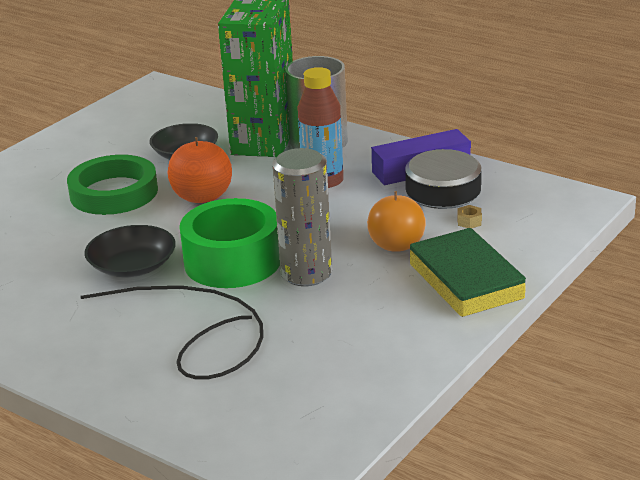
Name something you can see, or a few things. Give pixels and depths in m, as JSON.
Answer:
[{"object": "sponge", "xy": [467, 271], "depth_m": 1.267}, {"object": "can", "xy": [443, 178], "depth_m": 1.414}]

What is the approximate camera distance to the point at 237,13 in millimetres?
1501

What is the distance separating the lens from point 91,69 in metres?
3.60

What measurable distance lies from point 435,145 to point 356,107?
182.8 centimetres

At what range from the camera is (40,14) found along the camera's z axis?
4.00 m

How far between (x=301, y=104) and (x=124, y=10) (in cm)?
267.6

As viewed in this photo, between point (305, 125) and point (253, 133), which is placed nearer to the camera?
point (305, 125)

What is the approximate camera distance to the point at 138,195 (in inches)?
57.35

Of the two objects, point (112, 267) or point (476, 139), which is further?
point (476, 139)

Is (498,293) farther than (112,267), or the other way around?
(112,267)

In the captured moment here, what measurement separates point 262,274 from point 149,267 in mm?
115

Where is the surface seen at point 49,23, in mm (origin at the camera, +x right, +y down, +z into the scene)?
(-826, -661, 3929)

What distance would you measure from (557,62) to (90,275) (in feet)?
7.78

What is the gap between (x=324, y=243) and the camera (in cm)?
128.5

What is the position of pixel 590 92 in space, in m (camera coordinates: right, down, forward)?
(0.695, -0.379, 3.308)

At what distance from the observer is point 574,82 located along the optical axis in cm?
336.6

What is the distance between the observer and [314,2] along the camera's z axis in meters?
3.97

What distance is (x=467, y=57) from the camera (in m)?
3.54
